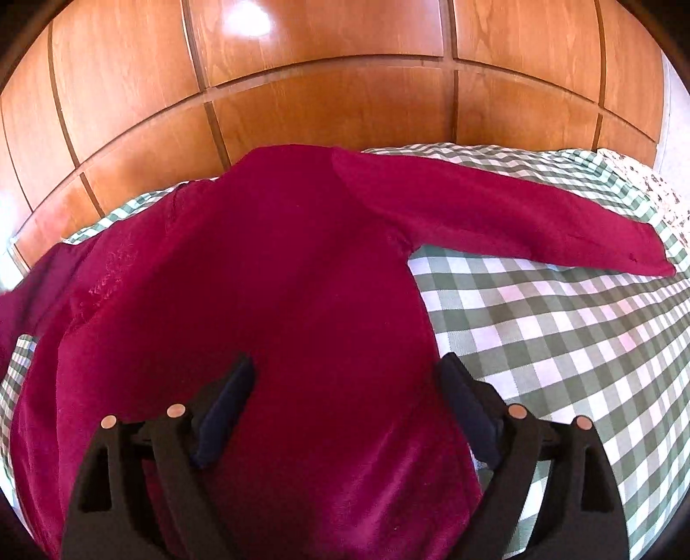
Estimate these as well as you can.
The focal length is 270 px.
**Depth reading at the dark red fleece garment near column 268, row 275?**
15.2 cm

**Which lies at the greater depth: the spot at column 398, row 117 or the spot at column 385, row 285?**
the spot at column 398, row 117

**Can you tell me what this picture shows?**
A dark red long-sleeved garment is spread out on a green-and-white checked cover in front of glossy wooden panels, with two black gripper jaws in the foreground.

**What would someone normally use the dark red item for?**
Wearing it as clothing.

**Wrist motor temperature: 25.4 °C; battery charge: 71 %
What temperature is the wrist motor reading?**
25.4 °C

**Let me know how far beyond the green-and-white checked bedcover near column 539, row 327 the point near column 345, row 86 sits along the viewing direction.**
20.0 cm

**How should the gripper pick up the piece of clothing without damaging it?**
Pinch a fold gently and lift slowly.

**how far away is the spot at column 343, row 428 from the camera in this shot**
9.0 cm

